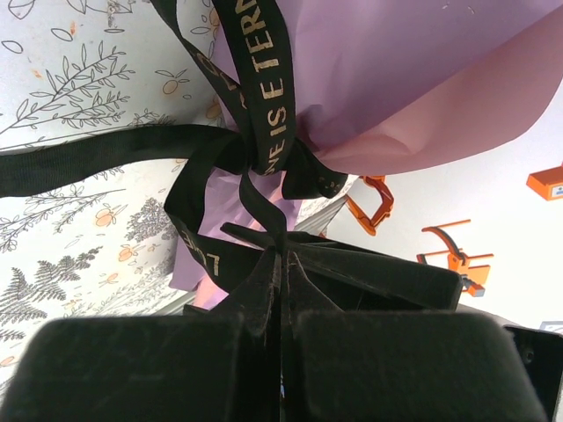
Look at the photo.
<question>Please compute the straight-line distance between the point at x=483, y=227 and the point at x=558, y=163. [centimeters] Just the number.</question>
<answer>17.0</answer>
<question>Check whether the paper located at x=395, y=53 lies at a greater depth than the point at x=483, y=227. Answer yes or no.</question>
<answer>No</answer>
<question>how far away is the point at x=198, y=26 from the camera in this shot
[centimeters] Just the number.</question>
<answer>15.7</answer>
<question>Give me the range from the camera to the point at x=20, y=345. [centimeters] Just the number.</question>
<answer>24.5</answer>
